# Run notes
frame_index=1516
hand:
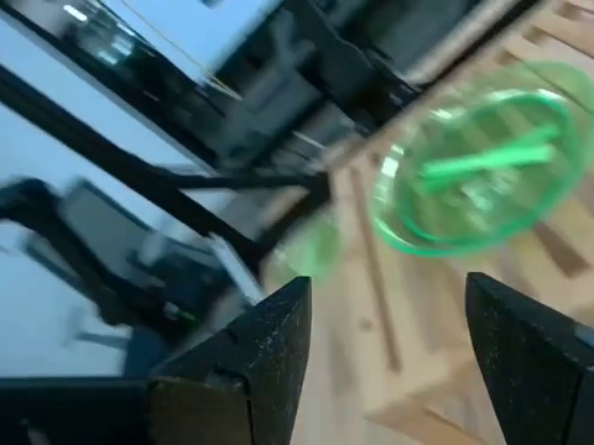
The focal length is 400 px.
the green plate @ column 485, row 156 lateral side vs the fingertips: Right
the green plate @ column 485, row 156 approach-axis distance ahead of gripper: 18 centimeters
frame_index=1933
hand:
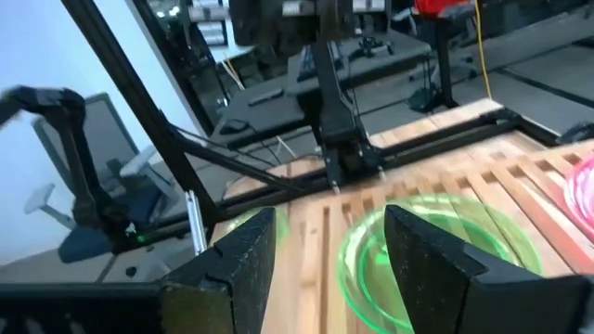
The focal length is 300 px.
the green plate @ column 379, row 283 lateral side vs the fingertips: Right
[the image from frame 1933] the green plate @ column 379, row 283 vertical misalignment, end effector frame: Down: 13 centimeters
